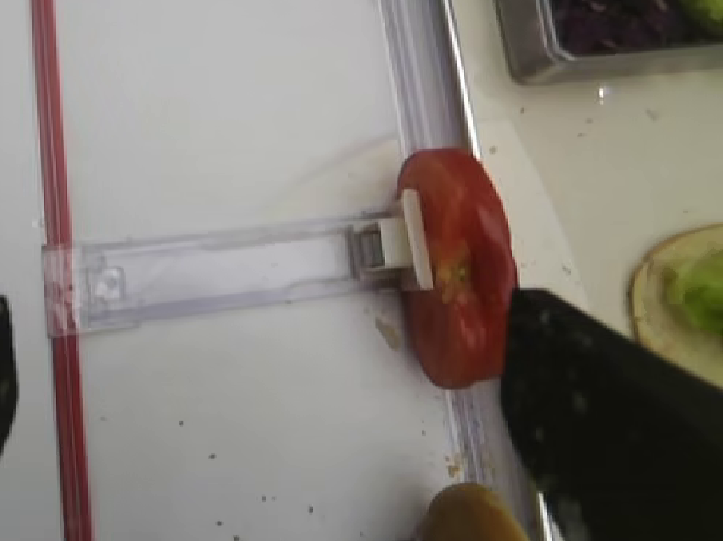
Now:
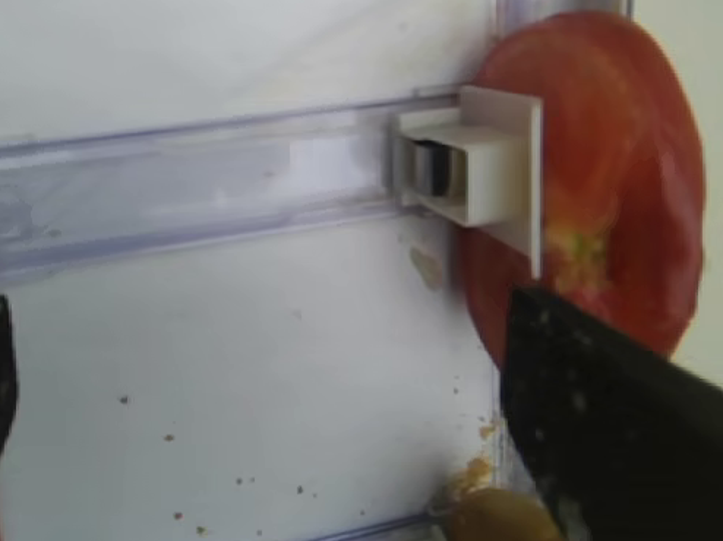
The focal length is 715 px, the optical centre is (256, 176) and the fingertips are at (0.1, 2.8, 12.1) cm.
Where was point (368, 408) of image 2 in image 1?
[356, 441]
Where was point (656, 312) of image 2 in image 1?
[497, 302]
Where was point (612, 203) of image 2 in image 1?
[463, 243]
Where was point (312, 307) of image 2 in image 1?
[310, 358]
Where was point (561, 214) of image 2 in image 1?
[440, 257]
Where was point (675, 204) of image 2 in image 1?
[492, 234]
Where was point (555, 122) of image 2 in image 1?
[426, 202]
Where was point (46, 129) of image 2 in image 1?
[139, 233]
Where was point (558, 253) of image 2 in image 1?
[442, 281]
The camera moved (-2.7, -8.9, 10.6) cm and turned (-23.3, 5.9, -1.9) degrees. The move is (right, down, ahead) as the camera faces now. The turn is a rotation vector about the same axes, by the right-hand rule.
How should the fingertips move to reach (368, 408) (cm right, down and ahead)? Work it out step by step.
Same point in image 1: (356, 441)
Lens distortion: small
Corrected for the turn = (356, 441) rotated by (23.3, -5.9, 1.9) degrees = (273, 140)
Parallax in y = 140 - 408 = -268 px
Pixels from centre = 140 - 176 = -36 px
Depth = (focal length × move down - pixels from centre × move ahead) / parallax = (715 × (-8.9) - (-36) × 10.6) / (-268) = (-6363.5 - (-381.6)) / (-268) = -5981.9 / (-268) = 22.3 cm
Right of the camera = (x - centre x) × depth / focal length = (368 - 256) × 22.3 / 715 = 3.5 cm
Down from the camera = (y - centre y) × depth / focal length = (408 - 176) × 22.3 / 715 = 7.2 cm
Offset = (right, down, depth) - fingertips = (3.5, 7.2, 22.3) - (0.1, 2.8, 12.1) = (3.4, 4.4, 10.2) cm
Between the fingers? no
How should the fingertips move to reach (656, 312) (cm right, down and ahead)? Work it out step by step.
Same point in image 1: (497, 302)
Lens distortion: small
Corrected for the turn = (497, 302) rotated by (23.3, -5.9, 1.9) degrees = (419, 14)
Parallax in y = 14 - 312 = -298 px
Pixels from centre = 14 - 176 = -162 px
Depth = (focal length × move down - pixels from centre × move ahead) / parallax = (715 × (-8.9) - (-162) × 10.6) / (-298) = (-6363.5 - (-1717.2)) / (-298) = -4646.3 / (-298) = 15.6 cm
Right of the camera = (x - centre x) × depth / focal length = (656 - 256) × 15.6 / 715 = 8.7 cm
Down from the camera = (y - centre y) × depth / focal length = (312 - 176) × 15.6 / 715 = 3.0 cm
Offset = (right, down, depth) - fingertips = (8.7, 3.0, 15.6) - (0.1, 2.8, 12.1) = (8.6, 0.2, 3.5) cm
Between the fingers? no
